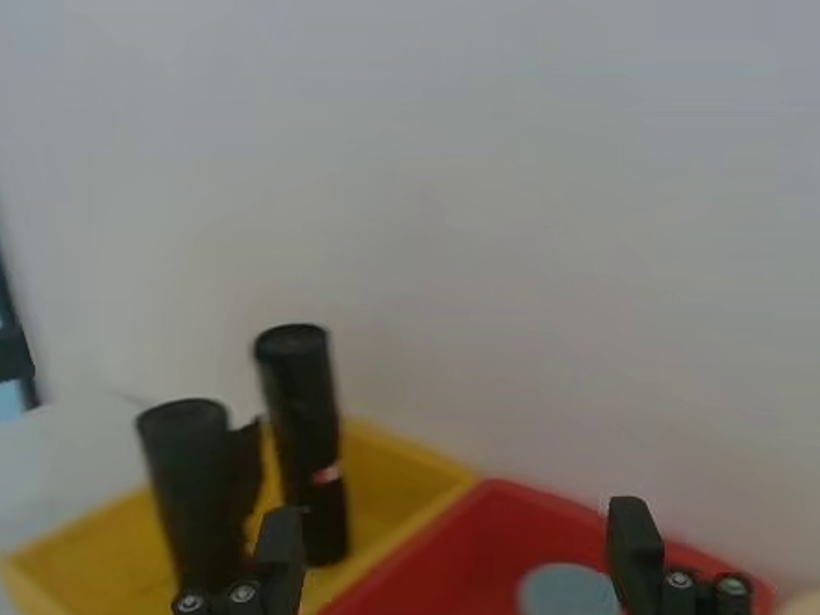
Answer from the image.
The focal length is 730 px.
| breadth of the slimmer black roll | 0.04 meters. |
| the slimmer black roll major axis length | 0.16 meters. |
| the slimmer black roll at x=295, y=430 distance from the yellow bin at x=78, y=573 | 0.16 meters. |
